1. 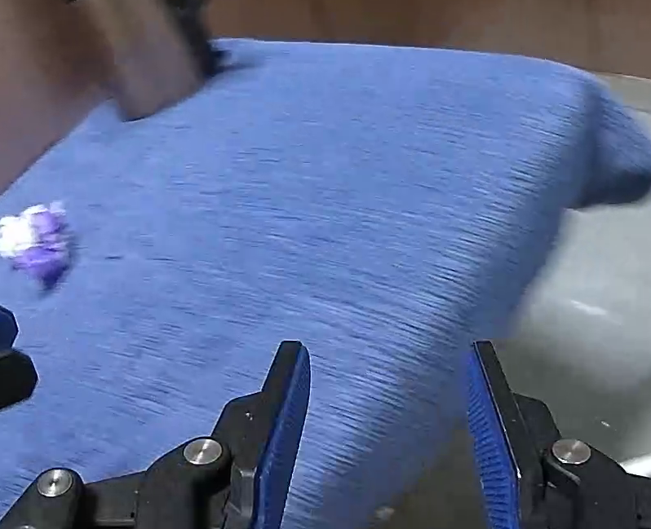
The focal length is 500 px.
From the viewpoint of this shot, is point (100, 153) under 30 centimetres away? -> Nope
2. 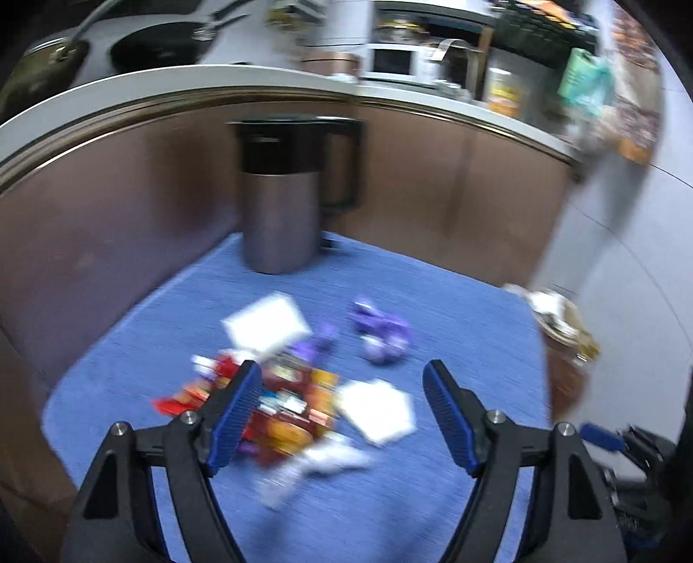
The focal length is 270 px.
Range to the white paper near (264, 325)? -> 19.8 centimetres
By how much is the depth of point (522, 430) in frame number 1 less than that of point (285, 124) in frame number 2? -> 20.5 centimetres
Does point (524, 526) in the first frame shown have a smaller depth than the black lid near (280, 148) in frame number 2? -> Yep
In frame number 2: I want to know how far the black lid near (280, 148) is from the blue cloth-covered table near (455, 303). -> 34.7 centimetres
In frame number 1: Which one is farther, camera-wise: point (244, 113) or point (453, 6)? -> Point (453, 6)
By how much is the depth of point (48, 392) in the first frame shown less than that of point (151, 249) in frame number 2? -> 4.7 centimetres
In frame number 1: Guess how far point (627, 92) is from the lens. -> 89.1 centimetres
